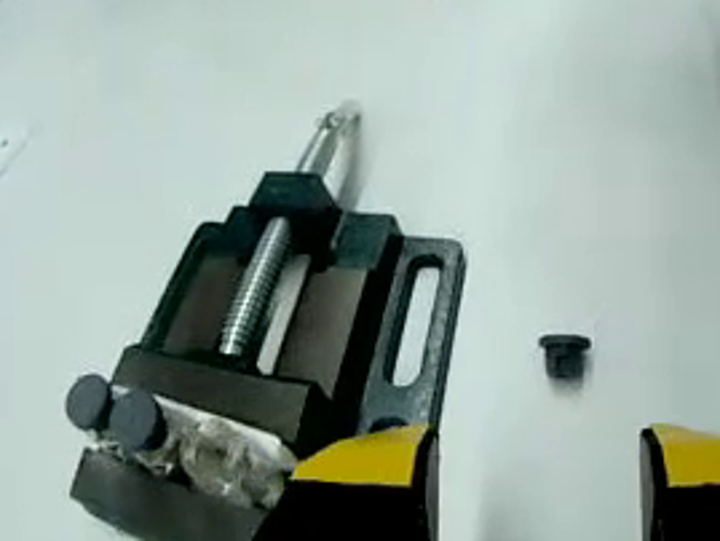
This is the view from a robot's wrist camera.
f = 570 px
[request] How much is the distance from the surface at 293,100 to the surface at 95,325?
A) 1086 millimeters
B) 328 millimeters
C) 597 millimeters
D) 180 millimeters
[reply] D)
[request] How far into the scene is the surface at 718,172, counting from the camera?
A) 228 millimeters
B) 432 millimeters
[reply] A)
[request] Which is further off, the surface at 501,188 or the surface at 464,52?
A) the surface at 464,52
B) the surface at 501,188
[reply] A)
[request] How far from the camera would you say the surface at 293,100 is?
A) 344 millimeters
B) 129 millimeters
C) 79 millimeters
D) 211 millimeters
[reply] A)
